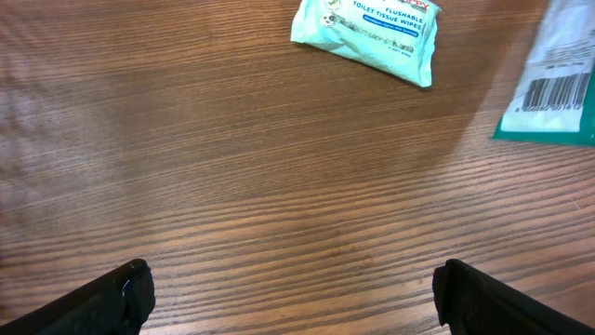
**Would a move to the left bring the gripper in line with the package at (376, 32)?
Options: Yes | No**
No

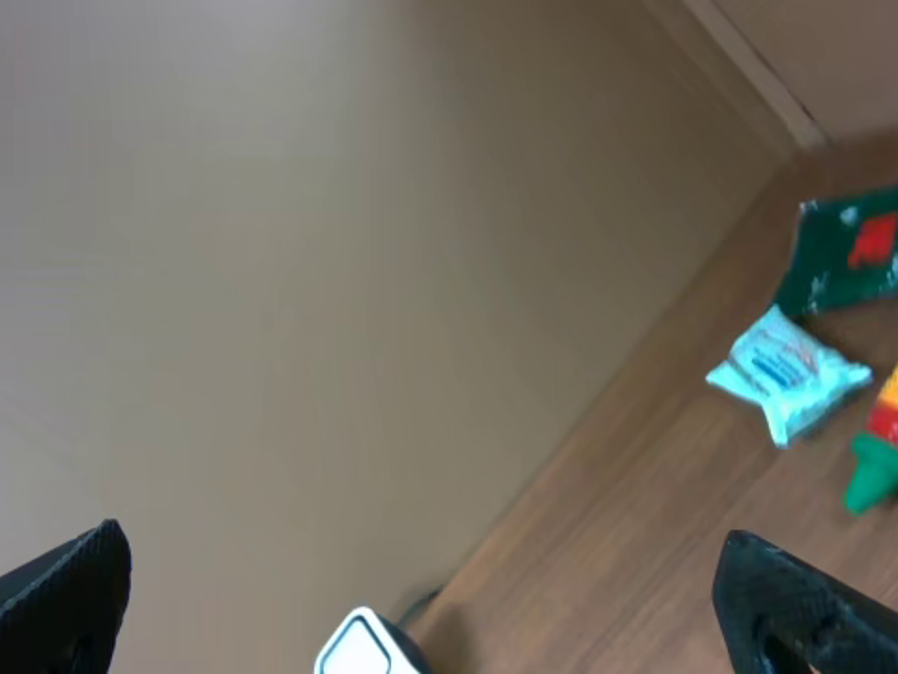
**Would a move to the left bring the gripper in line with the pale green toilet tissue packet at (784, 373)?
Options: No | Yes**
No

